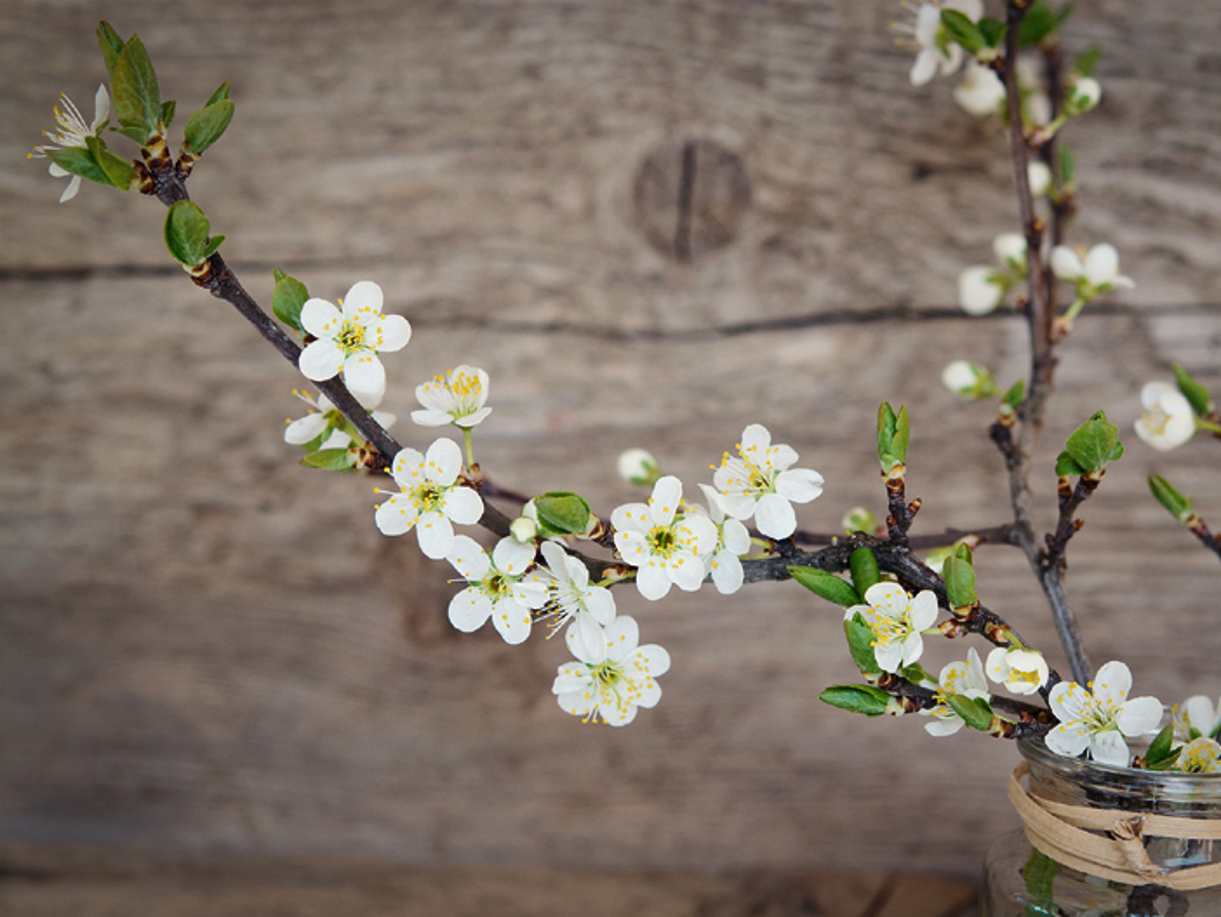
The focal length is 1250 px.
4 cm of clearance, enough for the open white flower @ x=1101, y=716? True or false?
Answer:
true
